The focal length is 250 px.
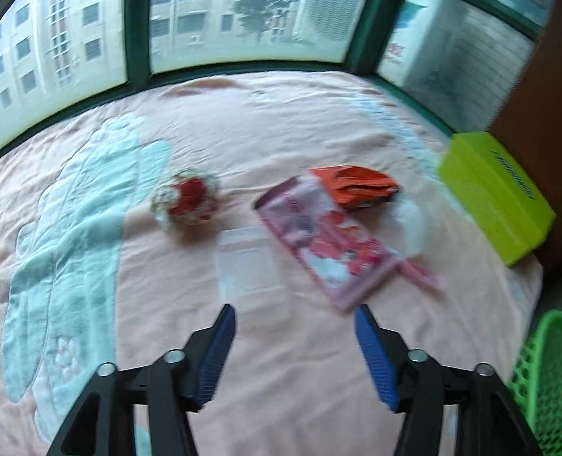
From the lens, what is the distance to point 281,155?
305 mm

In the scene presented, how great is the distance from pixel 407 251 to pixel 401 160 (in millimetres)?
193

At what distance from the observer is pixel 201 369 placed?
68mm

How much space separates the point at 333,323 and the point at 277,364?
0.188ft

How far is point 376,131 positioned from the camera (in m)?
0.396

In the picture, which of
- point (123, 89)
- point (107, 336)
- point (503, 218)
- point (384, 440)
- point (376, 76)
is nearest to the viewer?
point (384, 440)

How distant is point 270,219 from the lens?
0.747 feet

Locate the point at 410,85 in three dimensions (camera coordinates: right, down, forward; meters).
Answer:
(0.500, -0.583, 0.761)

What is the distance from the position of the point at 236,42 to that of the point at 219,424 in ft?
2.213

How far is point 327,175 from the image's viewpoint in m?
0.259

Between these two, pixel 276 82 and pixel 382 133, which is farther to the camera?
pixel 276 82

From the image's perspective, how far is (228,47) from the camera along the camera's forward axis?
1.516 ft

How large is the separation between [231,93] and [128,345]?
42.6 cm

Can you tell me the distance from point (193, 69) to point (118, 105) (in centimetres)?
19.4

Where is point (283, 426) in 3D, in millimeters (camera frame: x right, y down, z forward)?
(0, 140, 132)

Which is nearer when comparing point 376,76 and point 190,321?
point 190,321

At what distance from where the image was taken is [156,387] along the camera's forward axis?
0.181 ft

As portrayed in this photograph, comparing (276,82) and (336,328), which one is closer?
(336,328)

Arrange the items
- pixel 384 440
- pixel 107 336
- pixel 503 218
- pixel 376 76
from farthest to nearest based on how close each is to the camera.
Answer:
pixel 376 76 > pixel 503 218 > pixel 107 336 > pixel 384 440

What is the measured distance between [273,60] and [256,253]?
0.571m

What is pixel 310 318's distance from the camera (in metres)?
0.187

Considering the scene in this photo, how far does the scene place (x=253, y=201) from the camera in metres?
0.231

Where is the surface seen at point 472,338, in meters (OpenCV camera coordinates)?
(0.205, 0.115, 0.185)
